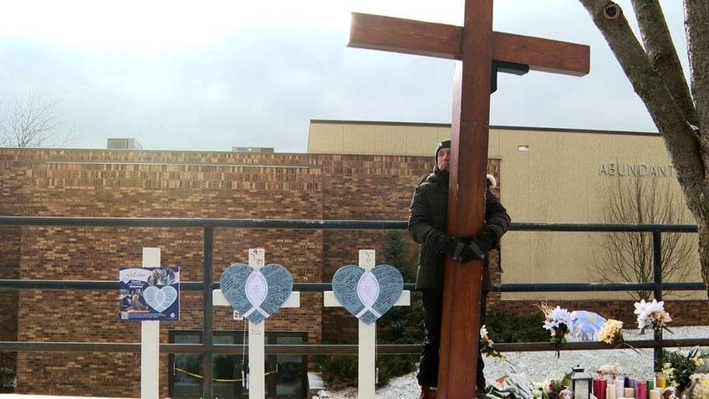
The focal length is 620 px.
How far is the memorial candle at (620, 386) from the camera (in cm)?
378.3
